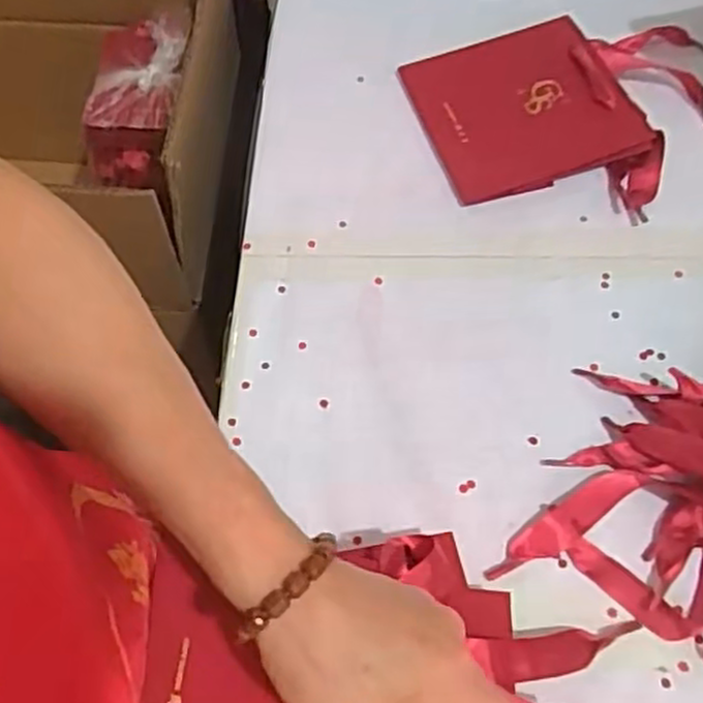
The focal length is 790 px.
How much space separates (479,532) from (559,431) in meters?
0.08

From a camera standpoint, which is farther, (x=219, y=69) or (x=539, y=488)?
(x=219, y=69)

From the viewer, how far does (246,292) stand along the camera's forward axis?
1.725ft

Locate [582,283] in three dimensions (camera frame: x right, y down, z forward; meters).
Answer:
(0.153, -0.045, 0.533)

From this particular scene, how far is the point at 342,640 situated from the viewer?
0.27m

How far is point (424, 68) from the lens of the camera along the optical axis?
0.62 meters

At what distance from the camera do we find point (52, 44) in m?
0.96

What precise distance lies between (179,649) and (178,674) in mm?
10

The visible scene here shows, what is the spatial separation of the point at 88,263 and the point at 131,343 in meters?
0.04

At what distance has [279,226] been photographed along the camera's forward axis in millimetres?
549

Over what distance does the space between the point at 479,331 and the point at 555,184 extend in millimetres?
136

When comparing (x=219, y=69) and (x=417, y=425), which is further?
(x=219, y=69)

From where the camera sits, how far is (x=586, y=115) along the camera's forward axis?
58.0 cm

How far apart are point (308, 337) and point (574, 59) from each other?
29.7cm

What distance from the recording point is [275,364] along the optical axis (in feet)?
1.63

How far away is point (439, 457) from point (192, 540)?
8.73 inches

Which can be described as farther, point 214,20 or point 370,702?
point 214,20

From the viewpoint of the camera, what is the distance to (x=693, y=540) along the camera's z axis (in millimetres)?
437

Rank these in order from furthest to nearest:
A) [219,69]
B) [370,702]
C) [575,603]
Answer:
1. [219,69]
2. [575,603]
3. [370,702]

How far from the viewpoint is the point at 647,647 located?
0.41 metres

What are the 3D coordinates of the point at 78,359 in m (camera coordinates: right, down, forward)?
(-0.098, 0.003, 0.277)

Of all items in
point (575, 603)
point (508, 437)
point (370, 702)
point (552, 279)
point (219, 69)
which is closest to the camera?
point (370, 702)

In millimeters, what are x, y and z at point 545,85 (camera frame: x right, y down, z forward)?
(142, -196, 595)
